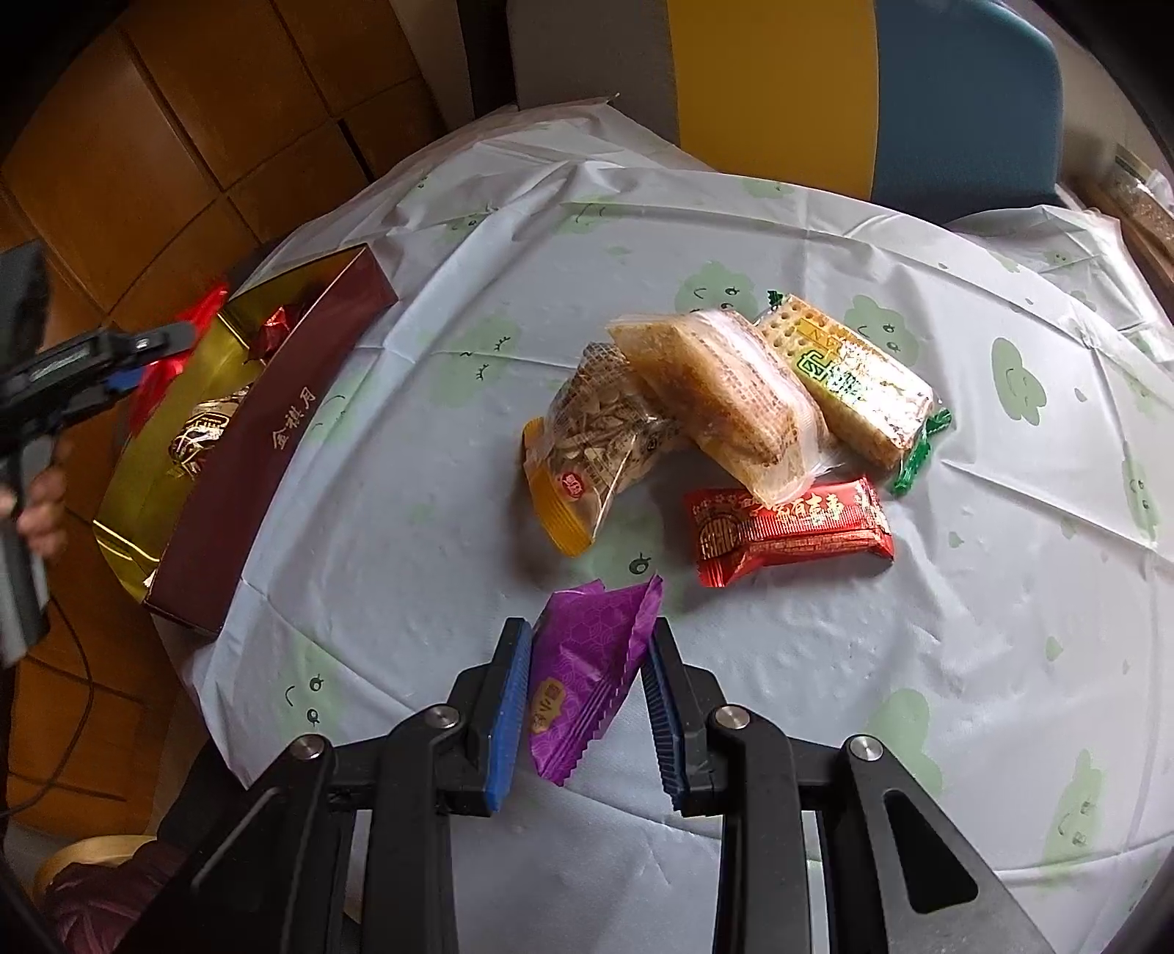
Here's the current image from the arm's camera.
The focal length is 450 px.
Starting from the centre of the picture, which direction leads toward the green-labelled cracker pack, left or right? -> right
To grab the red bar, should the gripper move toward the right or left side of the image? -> right
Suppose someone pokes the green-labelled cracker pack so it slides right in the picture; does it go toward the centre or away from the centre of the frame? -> away from the centre
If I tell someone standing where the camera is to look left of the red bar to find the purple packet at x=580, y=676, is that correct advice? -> yes
